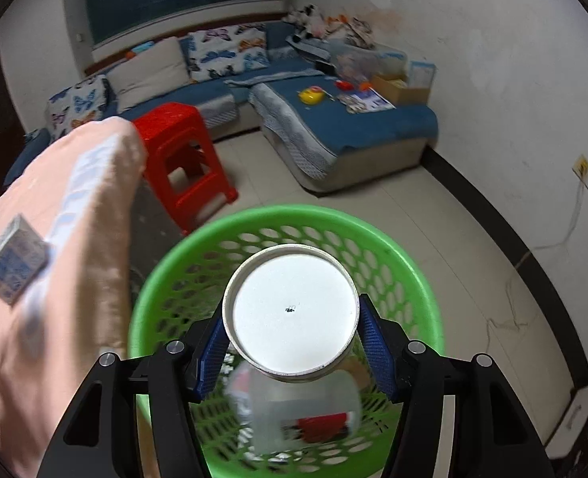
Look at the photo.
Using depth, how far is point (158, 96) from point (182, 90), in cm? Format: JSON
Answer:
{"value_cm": 21.0}
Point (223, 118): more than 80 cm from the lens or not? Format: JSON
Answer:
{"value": true}
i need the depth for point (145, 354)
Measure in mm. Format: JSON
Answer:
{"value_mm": 166}
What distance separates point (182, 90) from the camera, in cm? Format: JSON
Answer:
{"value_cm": 135.3}
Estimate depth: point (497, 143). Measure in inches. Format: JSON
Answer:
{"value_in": 30.7}
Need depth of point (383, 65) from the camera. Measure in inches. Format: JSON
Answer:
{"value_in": 39.8}
